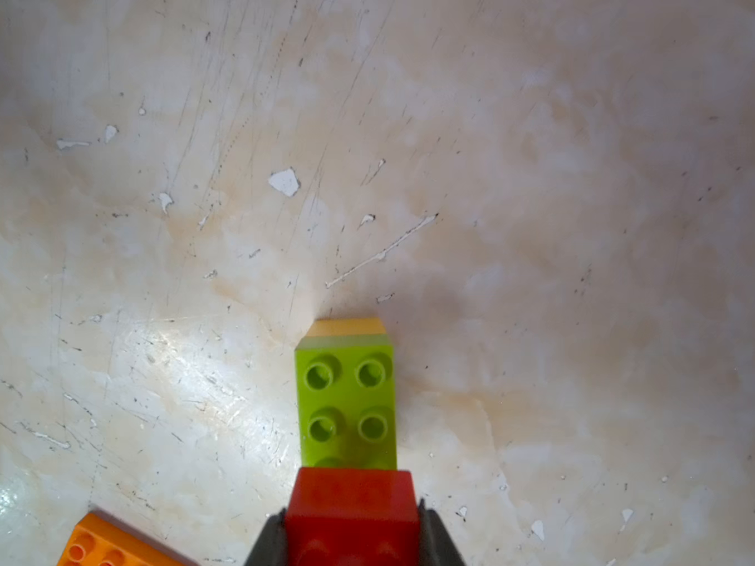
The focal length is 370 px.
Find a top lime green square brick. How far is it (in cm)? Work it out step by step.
Pixel: (343, 355)
Opposite edges: (298, 396), (394, 393)
Apparent size = √((394 - 298)² + (396 - 393)²) = 96 px
True size ≈ 3.1 cm
Distance from the camera = focal length · true size / apparent size = 370 · 3.1 / 96 = 11.9 cm
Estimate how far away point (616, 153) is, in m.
0.164
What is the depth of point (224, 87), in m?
0.163
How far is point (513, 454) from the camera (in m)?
0.182
